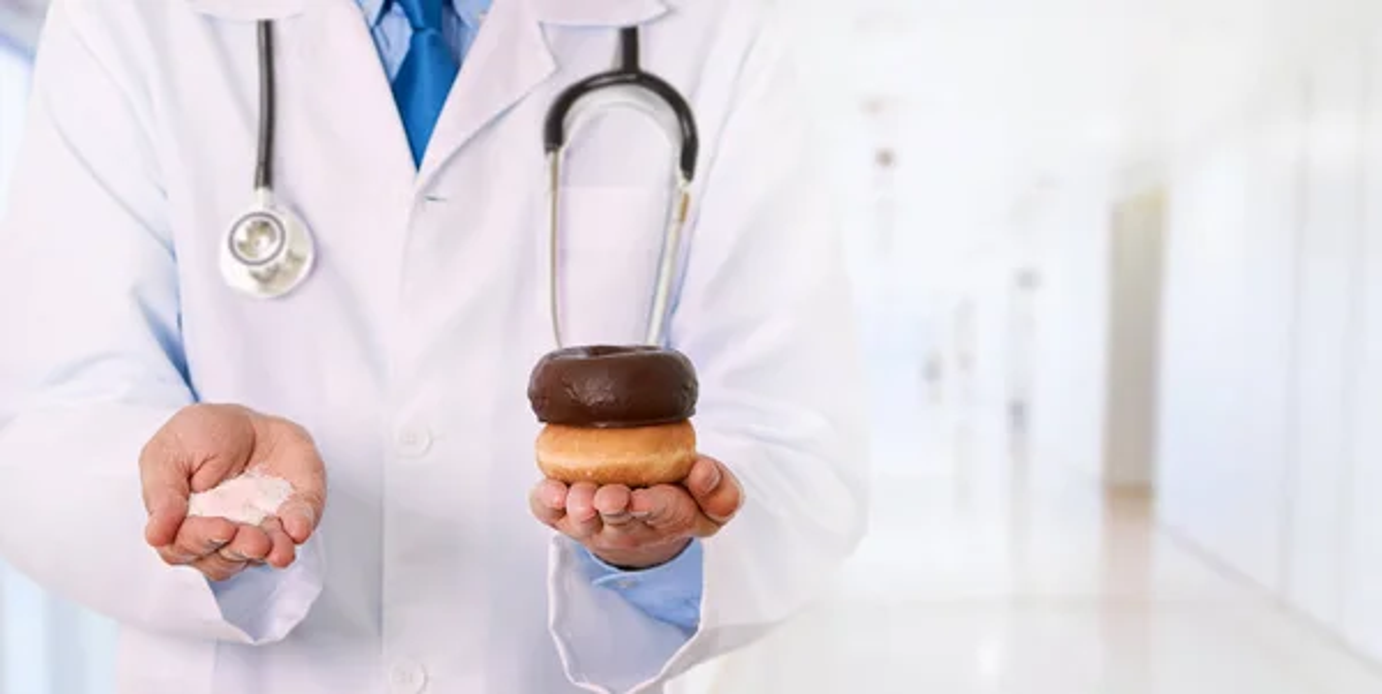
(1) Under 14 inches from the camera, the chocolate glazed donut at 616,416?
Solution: no
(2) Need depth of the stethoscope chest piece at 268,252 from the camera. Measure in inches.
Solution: It's roughly 36.5 inches from the lens.
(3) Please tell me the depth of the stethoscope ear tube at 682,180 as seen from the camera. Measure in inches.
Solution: The stethoscope ear tube at 682,180 sits about 38.5 inches away.
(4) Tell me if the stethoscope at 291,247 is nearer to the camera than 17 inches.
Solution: no
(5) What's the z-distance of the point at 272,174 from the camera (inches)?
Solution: Depth: 37.4 inches.
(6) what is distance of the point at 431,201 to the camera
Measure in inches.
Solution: Somewhere near 37.4 inches.
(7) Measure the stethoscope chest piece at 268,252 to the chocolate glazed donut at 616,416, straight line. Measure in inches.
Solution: Roughly 9.4 inches.
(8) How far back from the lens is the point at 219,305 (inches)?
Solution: I'd say 37.1 inches.
